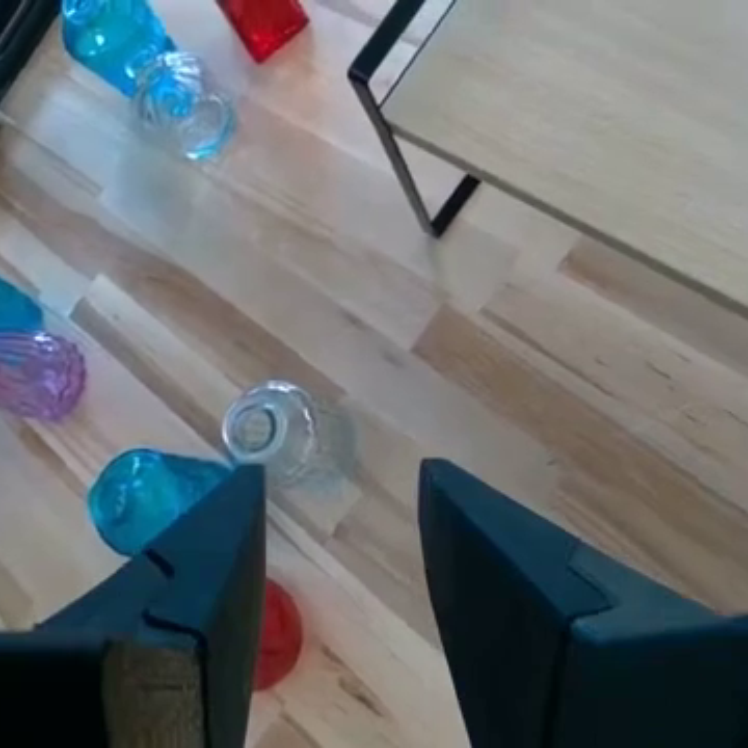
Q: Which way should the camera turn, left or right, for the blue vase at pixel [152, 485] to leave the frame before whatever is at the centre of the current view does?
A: right
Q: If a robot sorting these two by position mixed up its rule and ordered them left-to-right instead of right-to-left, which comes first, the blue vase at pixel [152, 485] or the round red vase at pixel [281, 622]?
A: the blue vase
